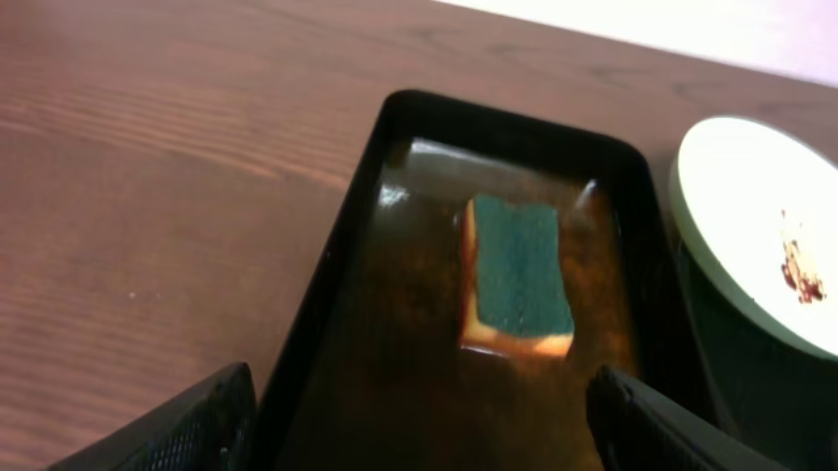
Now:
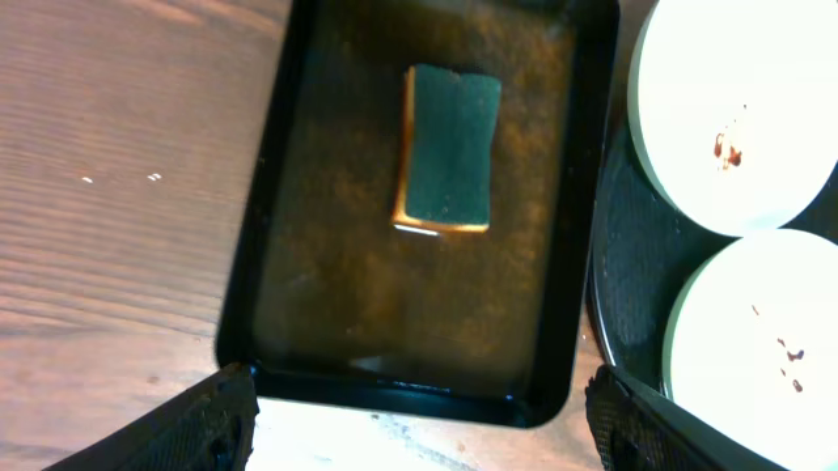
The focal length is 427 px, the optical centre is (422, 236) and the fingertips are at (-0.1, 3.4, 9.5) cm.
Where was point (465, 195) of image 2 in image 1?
[541, 304]
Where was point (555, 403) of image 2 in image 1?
out of view
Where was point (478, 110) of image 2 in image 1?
[539, 230]
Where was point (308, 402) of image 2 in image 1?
out of view
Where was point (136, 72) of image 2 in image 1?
[214, 209]
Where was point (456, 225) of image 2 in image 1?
[535, 339]
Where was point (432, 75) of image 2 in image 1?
[491, 202]
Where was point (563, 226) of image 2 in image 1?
[655, 349]
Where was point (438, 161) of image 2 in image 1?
[506, 273]
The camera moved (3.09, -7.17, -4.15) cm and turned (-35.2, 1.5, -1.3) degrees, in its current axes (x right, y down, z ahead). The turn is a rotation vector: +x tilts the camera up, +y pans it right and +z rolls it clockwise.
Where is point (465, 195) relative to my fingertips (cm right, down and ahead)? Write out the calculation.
Match in image 1: (541, 304)
Lens distortion: small
Without the rotation = (541, 304) rotated by (35.2, -1.5, 1.3) degrees = (541, 30)
Shift in y = 30 - 195 = -165 px
Pixels from centre = 30 - 236 = -206 px
Depth = (focal length * move down - pixels from centre * move ahead) / shift = (427 * (-7.17) - (-206) * (-4.15)) / (-165) = (-3061.59 - 854.9) / (-165) = -3916.49 / (-165) = 23.7 cm
Right of the camera = (x - centre x) * depth / focal length = (465 - 422) * 23.7 / 427 = 2.4 cm
Down from the camera = (y - centre y) * depth / focal length = (195 - 236) * 23.7 / 427 = -2.3 cm
From the fingertips = (right, down, depth) - fingertips = (2.4, -2.3, 23.7) - (-0.1, 3.4, 9.5) = (2.5, -5.7, 14.2) cm
If I closed now, would that point be between the fingertips? no
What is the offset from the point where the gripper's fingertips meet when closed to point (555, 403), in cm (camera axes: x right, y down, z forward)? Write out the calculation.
Match in image 1: out of view, so can't triangulate
Estimated depth: about 23.6 cm
Right of the camera = (x - centre x) * depth / focal length = (555 - 422) * 23.6 / 427 = 7.4 cm
Down from the camera = (y - centre y) * depth / focal length = (403 - 236) * 23.6 / 427 = 9.2 cm
From the fingertips = (right, down, depth) - fingertips = (7.4, 9.2, 23.6) - (-0.1, 3.4, 9.5) = (7.5, 5.8, 14.1) cm
If I closed now, would that point be between the fingertips? no
